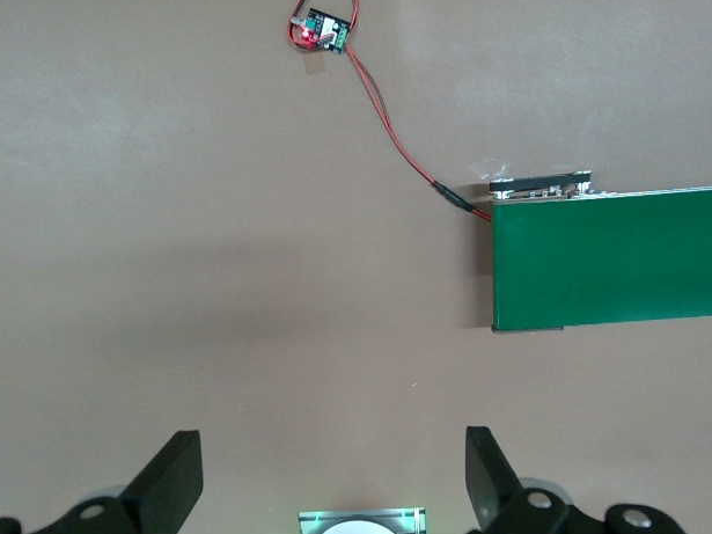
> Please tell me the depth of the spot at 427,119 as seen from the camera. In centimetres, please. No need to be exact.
54 centimetres
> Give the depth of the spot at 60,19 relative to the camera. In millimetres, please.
527 millimetres
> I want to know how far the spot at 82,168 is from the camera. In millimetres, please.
570 millimetres
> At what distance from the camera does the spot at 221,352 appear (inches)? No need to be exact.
25 inches
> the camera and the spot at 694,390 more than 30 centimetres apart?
yep
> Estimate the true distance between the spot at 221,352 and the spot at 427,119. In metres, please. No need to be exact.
0.41 metres
